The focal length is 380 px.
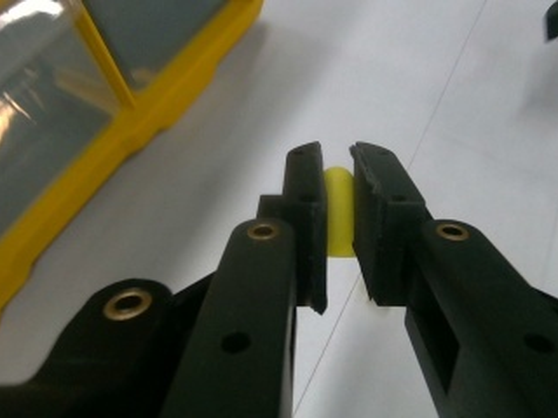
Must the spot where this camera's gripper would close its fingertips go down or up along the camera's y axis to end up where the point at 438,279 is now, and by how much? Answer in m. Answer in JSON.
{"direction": "down", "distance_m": 0.018}

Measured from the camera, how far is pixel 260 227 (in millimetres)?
82

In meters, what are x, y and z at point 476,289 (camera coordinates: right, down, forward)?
(0.033, 0.013, 0.060)

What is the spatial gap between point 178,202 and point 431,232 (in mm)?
176

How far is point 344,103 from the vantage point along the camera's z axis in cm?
26.0

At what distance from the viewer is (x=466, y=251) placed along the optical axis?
7.0cm

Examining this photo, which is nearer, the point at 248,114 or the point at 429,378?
the point at 429,378

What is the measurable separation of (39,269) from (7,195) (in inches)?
1.82

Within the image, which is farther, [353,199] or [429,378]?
[353,199]

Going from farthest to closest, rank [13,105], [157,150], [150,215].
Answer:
[157,150], [150,215], [13,105]

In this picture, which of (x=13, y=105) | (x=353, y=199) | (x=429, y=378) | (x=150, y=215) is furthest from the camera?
(x=150, y=215)

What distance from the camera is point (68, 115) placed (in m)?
0.197

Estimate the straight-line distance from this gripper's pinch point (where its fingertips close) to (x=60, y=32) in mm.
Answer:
139

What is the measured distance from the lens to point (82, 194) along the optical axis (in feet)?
0.707

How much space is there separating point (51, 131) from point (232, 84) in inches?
4.80

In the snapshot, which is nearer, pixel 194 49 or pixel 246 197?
pixel 246 197

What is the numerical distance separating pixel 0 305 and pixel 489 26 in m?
0.379

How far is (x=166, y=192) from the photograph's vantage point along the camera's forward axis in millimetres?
231

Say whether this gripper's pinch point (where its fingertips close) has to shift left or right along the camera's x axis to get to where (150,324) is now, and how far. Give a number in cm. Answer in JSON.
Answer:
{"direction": "left", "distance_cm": 3.4}

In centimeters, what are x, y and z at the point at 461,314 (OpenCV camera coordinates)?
(3.0, 1.7, 5.9)

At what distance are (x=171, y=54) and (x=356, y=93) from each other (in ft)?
0.409

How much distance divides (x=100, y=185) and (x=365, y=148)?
173 millimetres

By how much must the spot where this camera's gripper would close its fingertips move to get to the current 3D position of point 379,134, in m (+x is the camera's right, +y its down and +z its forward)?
(0.053, -0.045, 0.140)

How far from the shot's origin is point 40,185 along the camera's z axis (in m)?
0.200

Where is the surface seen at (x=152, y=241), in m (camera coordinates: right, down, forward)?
(-0.070, 0.018, 0.217)

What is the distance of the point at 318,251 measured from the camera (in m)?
0.088

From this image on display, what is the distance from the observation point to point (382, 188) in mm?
87
